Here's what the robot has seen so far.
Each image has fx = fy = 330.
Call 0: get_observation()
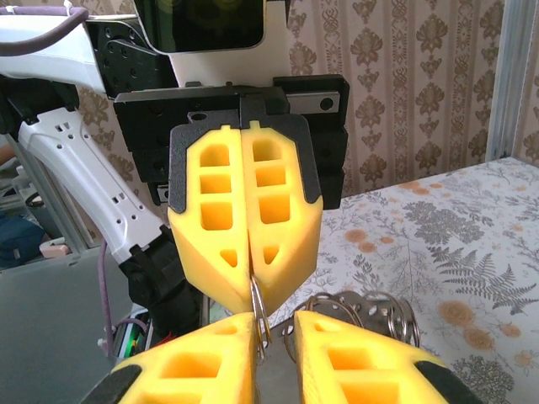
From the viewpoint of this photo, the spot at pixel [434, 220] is 23 in away.
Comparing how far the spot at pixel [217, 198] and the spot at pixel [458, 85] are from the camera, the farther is the spot at pixel [458, 85].
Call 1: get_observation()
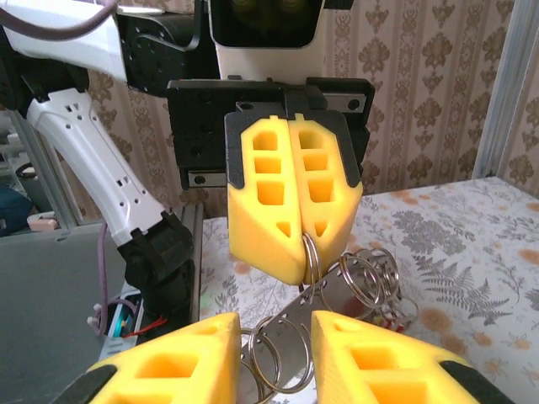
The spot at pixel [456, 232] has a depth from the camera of 24 in.
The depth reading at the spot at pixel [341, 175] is 5 in.
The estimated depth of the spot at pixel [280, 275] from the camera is 5 in.
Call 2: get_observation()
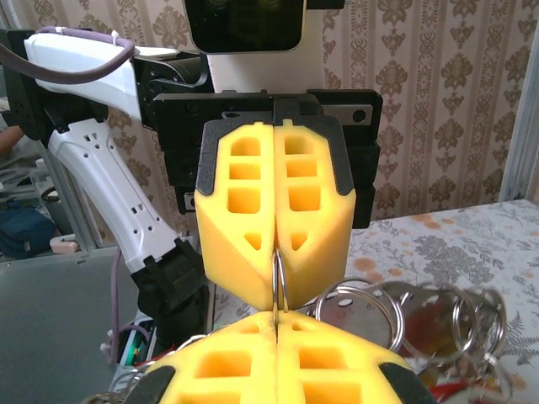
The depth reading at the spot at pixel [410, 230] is 27 in.
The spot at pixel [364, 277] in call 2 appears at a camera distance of 23 in.
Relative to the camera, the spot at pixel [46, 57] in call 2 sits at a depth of 13 in.
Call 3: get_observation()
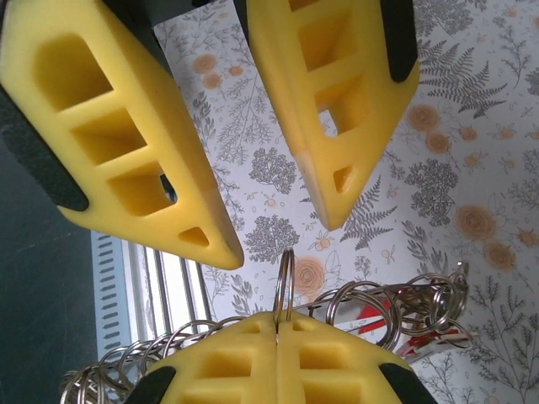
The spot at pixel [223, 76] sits 19 in from the camera.
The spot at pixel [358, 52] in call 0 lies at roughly 26 in from the camera.
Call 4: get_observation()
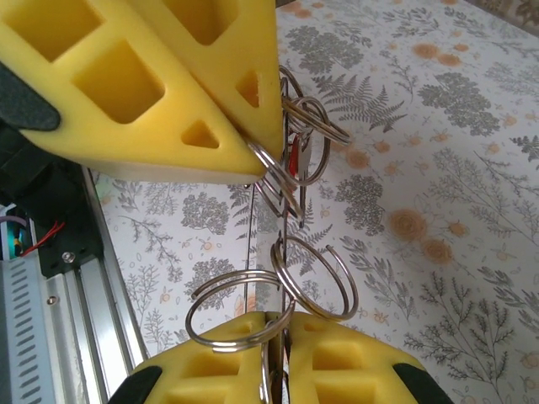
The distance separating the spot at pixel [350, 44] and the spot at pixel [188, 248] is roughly 17 in.
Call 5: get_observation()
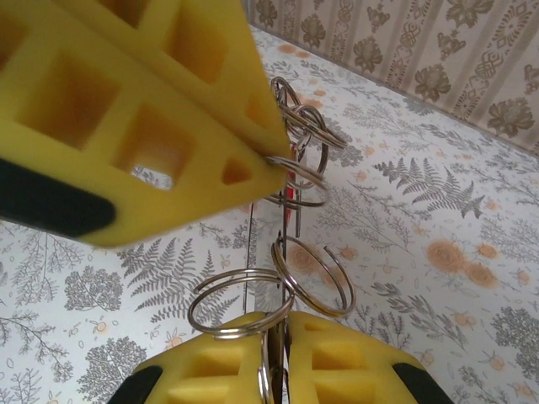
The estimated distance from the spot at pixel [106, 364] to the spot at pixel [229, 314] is 5 in.
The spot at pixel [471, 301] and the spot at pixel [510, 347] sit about 2 in from each other.
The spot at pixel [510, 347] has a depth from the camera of 13 in.
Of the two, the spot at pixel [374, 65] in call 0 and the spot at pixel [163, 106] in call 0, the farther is the spot at pixel [374, 65] in call 0.
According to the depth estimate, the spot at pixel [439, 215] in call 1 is 26 in from the camera.
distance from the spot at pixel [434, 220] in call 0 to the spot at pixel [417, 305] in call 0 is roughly 8 in
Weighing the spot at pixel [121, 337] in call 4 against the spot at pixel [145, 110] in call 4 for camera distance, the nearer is the spot at pixel [145, 110] in call 4.
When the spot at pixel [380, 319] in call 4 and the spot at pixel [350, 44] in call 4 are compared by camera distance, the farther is the spot at pixel [350, 44] in call 4.
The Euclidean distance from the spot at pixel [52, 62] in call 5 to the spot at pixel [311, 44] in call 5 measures 31 in.
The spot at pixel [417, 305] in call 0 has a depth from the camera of 17 in.
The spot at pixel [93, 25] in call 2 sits 23 in from the camera.
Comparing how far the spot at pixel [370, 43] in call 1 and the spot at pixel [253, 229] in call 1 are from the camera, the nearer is the spot at pixel [253, 229] in call 1.
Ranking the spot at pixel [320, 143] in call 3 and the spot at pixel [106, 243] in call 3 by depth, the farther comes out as the spot at pixel [106, 243] in call 3.
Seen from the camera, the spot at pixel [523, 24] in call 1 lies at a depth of 27 in.
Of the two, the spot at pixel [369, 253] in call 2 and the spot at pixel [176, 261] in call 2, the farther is the spot at pixel [369, 253] in call 2.
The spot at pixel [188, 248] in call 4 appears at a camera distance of 15 in.
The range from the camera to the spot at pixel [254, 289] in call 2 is 4 in.
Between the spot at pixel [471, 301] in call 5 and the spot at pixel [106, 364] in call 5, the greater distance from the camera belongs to the spot at pixel [471, 301] in call 5.
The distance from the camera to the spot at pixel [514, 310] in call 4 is 12 in.
